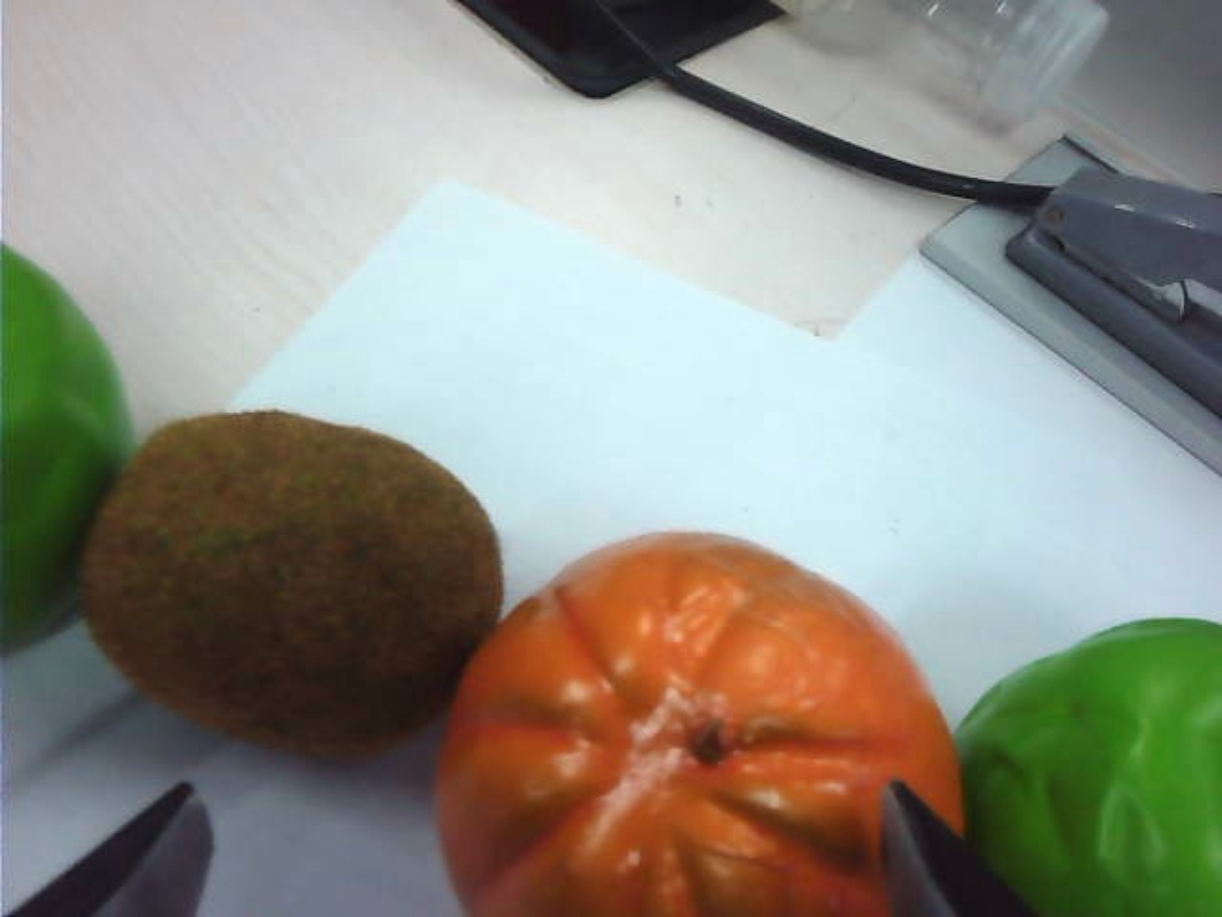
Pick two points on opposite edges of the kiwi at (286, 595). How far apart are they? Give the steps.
Physical size ≈ 5.4 cm
Opposite edges: (240, 735), (343, 426)
Size in pixels = √((343 - 240)² + (735 - 426)²) = 326 px
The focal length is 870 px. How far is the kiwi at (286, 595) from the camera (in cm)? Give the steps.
Depth = focal length · physical size / size in pixels = 870 · 5.4 / 326 = 14.4 cm
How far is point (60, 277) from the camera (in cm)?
22.4
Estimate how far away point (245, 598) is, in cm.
13.5
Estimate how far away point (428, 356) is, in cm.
22.6
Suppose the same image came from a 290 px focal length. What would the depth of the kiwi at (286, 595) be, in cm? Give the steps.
Depth = focal length · physical size / size in pixels = 290 · 5.4 / 326 = 4.8 cm
